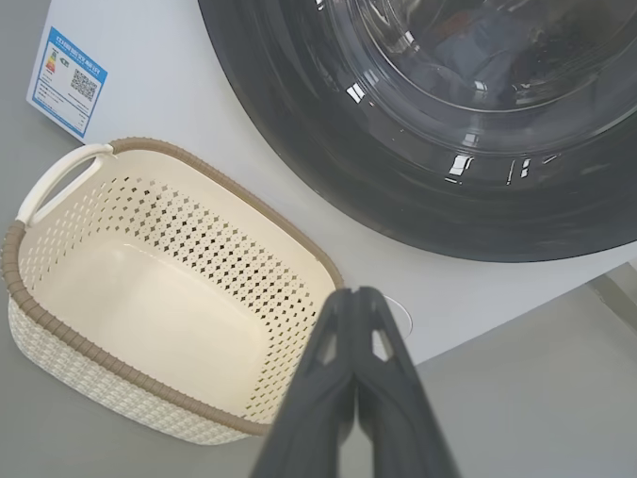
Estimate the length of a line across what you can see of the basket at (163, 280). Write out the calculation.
Real span ≈ 23.2 cm
Endpoints: (100, 402), (219, 173)
Span in the image = √((219 - 100)² + (402 - 173)²) = 258 px
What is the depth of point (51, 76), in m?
0.464
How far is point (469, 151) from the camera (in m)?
0.413
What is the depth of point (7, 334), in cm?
39.4
